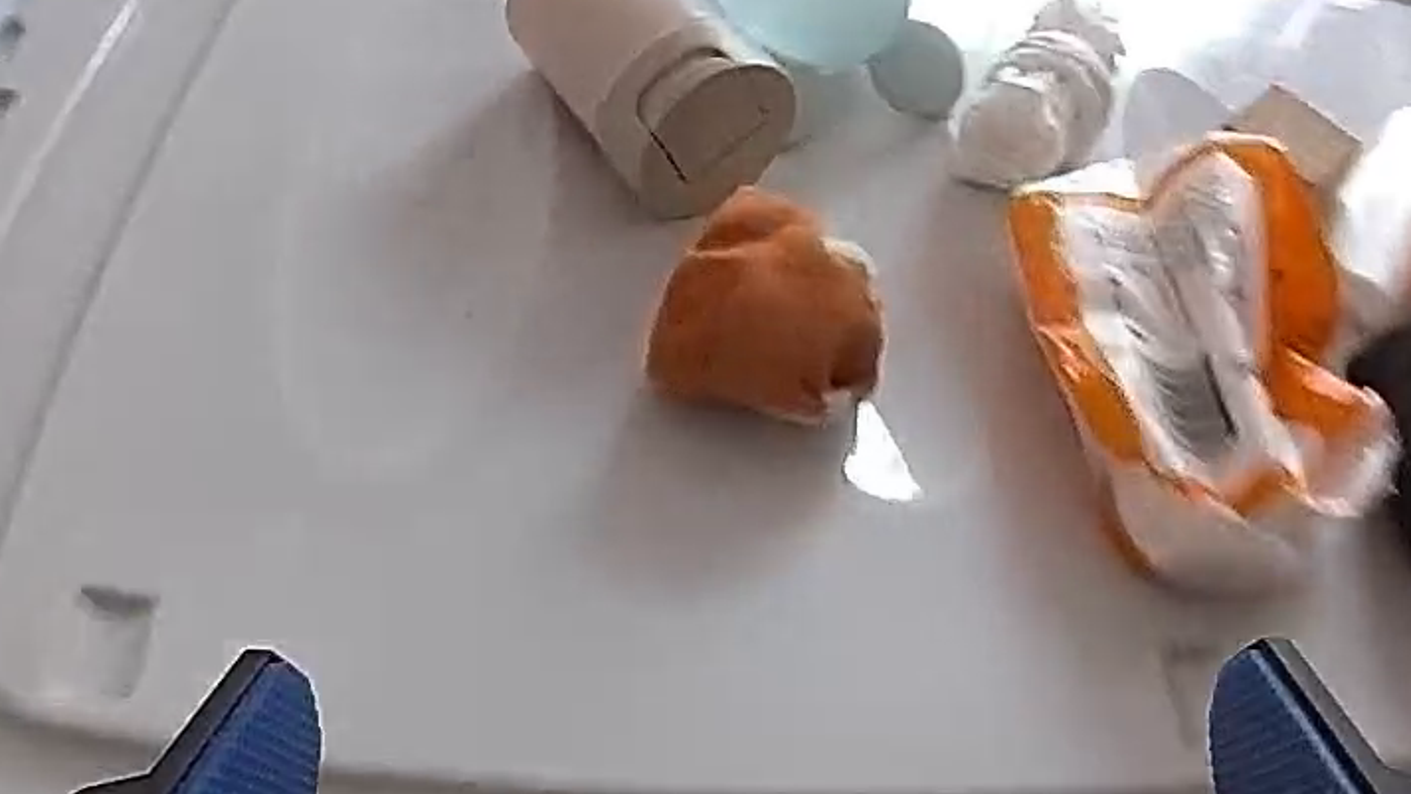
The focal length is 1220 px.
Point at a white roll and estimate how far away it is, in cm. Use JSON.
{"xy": [1032, 88], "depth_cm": 32.3}
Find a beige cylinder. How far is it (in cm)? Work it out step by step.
Location: (656, 68)
Endpoints: (576, 121), (712, 14)
Apparent span = sqrt((712 - 576)^2 + (121 - 14)^2) = 173 px
Real span: about 4.4 cm
Distance from the camera = focal length * real span / apparent span = 1220 * 4.4 / 173 = 31.0 cm
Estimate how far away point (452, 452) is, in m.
0.253
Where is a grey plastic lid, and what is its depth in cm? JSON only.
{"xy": [408, 563], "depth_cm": 23.2}
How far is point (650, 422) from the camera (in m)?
0.268
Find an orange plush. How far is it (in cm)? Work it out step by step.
Location: (764, 325)
Endpoints: (662, 288), (883, 325)
Apparent span = sqrt((883 - 662)^2 + (325 - 288)^2) = 224 px
Real span: about 4.7 cm
Distance from the camera = focal length * real span / apparent span = 1220 * 4.7 / 224 = 25.6 cm
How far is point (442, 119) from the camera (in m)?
0.327
